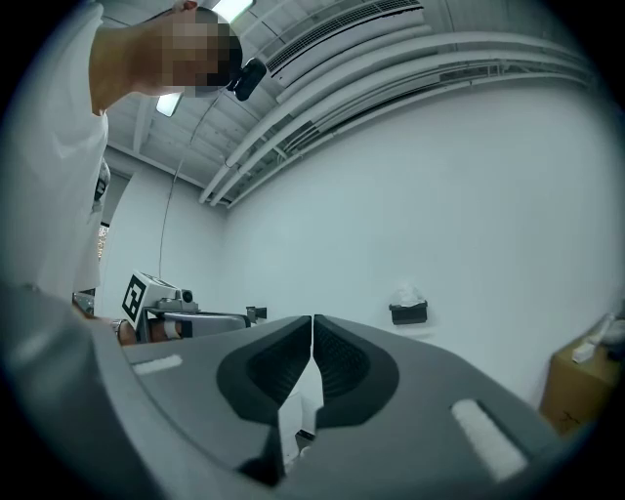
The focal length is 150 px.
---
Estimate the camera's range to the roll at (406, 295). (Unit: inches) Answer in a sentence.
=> Relative to the camera, the roll at (406, 295) sits at a depth of 22.5 in.
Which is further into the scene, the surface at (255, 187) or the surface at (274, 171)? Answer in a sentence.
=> In this photo, of the surface at (255, 187) and the surface at (274, 171), the more distant one is the surface at (255, 187).
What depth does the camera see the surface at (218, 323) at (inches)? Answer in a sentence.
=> In camera coordinates, the surface at (218, 323) has a depth of 5.4 in.
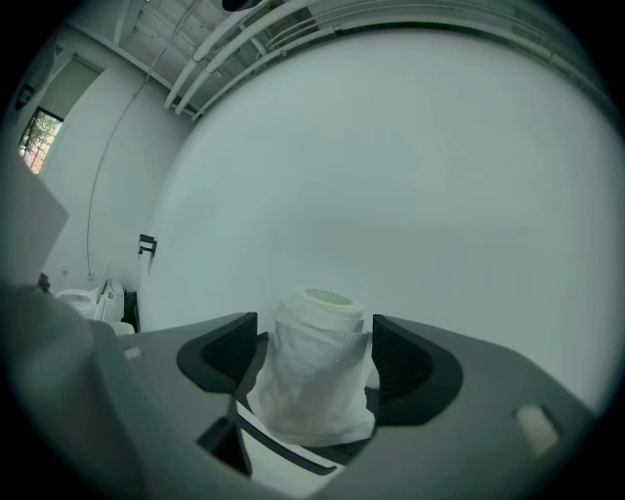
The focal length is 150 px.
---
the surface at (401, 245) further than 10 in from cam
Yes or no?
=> No.
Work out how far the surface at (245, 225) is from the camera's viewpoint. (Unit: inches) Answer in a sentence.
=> In camera coordinates, the surface at (245, 225) has a depth of 9.9 in.
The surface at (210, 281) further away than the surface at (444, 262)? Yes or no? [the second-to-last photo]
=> Yes.
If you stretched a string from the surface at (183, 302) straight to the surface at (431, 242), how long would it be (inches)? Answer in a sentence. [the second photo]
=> distance from the surface at (183, 302) to the surface at (431, 242) is roughly 21.2 in
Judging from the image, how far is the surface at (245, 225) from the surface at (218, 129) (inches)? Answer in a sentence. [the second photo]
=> The distance from the surface at (245, 225) to the surface at (218, 129) is 28.8 in.
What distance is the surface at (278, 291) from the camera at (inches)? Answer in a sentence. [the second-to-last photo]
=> The camera sees the surface at (278, 291) at a depth of 45.7 in.
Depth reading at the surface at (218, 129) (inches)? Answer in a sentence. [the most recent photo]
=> In camera coordinates, the surface at (218, 129) has a depth of 21.8 in.
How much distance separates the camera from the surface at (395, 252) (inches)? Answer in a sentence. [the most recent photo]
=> The surface at (395, 252) lies at roughly 5.6 in from the camera.
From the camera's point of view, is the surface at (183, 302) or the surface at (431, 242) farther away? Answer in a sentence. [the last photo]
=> Comparing the surface at (431, 242) with the surface at (183, 302), the object at greater depth is the surface at (183, 302).
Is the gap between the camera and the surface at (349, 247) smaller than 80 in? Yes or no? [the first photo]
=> Yes.
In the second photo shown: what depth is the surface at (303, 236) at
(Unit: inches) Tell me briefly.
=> The surface at (303, 236) sits 7.7 in from the camera.
